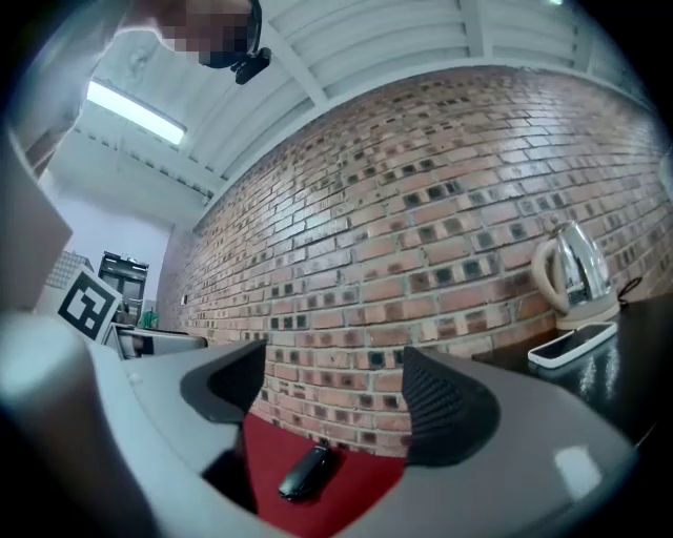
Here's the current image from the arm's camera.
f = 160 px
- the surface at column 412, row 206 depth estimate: 37.0 cm
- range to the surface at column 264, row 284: 58.8 cm
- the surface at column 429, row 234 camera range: 33.3 cm
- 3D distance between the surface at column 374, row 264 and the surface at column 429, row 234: 14.8 cm
